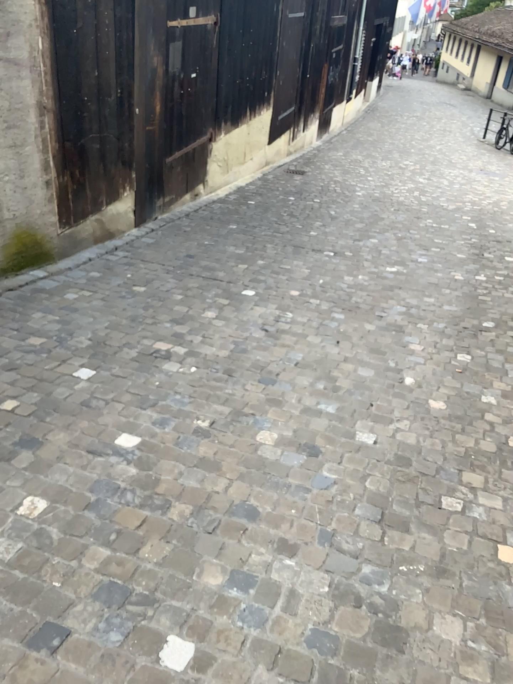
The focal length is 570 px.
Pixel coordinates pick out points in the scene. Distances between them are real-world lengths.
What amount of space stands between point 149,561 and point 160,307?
7.56 ft

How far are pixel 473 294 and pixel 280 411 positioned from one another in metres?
2.60

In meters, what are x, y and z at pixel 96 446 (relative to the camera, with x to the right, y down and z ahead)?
(-0.66, 0.46, 2.38)

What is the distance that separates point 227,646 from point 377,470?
1.06 metres

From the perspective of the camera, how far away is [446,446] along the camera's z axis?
2629 millimetres

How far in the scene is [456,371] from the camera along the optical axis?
3.38 m

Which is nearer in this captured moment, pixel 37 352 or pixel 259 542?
pixel 259 542

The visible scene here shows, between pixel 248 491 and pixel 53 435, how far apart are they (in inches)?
34.3

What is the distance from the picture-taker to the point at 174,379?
299 centimetres

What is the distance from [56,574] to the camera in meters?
1.75

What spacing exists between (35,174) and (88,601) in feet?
10.4

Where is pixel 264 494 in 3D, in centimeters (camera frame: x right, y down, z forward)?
(3, 61, 220)

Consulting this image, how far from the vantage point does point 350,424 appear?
2.74 metres

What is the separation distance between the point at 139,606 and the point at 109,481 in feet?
1.97

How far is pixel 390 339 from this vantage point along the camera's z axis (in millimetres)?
3771

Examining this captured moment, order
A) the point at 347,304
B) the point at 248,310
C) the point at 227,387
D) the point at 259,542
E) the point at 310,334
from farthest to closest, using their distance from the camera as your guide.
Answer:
1. the point at 347,304
2. the point at 248,310
3. the point at 310,334
4. the point at 227,387
5. the point at 259,542

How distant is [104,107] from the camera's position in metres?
4.61

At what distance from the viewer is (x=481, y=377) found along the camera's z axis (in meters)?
3.32

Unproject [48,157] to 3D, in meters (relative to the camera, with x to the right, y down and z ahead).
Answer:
(-1.47, -1.25, 4.05)

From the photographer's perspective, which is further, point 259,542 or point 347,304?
point 347,304

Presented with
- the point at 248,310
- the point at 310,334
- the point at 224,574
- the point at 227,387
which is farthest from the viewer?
the point at 248,310

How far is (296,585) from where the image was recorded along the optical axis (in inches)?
71.0

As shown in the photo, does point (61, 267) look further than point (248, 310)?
Yes
